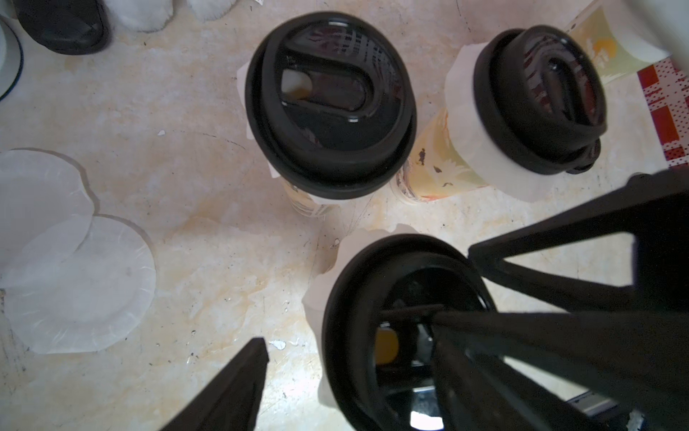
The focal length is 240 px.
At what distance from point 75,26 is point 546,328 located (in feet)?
1.36

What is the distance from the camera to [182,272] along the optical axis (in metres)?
0.25

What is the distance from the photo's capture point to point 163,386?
0.23m

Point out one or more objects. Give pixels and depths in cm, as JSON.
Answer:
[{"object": "black lid", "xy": [403, 283], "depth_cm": 10.3}]

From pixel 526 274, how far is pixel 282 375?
24.3 centimetres

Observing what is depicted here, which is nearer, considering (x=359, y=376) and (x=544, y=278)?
(x=359, y=376)

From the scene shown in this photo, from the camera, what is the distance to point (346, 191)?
0.12 meters

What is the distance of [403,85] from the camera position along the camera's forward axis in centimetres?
11.7

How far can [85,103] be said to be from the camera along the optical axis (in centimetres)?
25.5

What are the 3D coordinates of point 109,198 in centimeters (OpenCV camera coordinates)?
(-23.7, -1.6, 24.8)

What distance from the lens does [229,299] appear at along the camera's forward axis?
256 mm

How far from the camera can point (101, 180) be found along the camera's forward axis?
249 mm

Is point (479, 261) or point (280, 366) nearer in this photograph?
point (479, 261)

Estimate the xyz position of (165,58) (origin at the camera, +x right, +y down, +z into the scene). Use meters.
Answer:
(-0.204, -0.168, 0.278)

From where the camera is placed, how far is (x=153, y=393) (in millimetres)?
232

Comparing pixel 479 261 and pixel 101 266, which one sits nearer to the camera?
pixel 479 261

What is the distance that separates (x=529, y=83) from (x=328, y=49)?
109mm

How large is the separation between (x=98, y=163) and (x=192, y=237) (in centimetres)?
11.6
